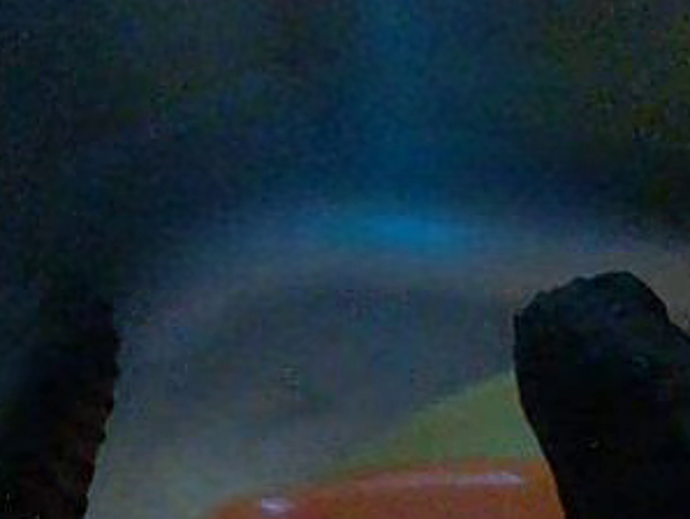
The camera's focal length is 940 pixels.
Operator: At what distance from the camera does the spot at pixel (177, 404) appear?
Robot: 0.336 m
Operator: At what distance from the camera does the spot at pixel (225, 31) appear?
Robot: 0.309 m
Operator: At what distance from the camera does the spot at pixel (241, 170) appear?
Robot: 0.350 m
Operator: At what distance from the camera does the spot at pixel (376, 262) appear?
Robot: 0.372 m
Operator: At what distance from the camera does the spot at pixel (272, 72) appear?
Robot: 0.324 m
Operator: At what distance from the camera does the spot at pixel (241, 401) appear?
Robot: 0.337 m
